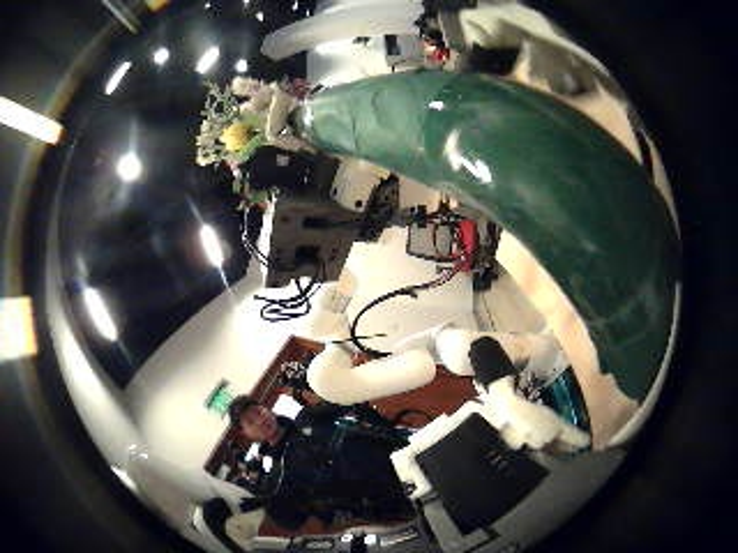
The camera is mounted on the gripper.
Between point (395,365) and point (236,337), the greater distance from the camera belongs to point (236,337).
Looking at point (443,337) and point (252,349), the camera sits closer to point (443,337).
The camera sees point (321,362) at a depth of 0.36 metres.
In this image, the depth of point (377,323) is roughly 1.95 metres.
The picture puts point (411,252) at a depth of 1.94 metres.
From point (443,337) to point (236,337) it is 2.30 metres.
